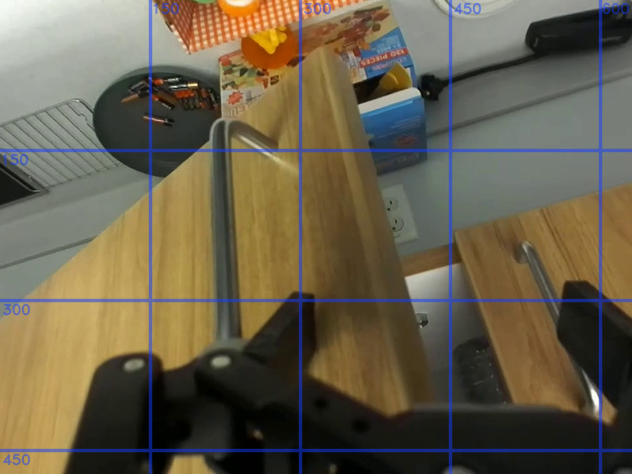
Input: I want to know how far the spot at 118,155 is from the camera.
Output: Its depth is about 0.881 m.
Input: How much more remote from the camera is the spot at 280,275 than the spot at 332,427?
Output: My estimate is 0.097 m.
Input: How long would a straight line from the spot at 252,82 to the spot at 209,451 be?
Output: Looks like 0.667 m.
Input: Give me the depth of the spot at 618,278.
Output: Roughly 0.298 m.
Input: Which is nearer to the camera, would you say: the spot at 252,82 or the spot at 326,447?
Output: It looks like the spot at 326,447 is nearer.
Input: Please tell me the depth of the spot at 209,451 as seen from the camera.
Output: Estimated at 0.111 m.
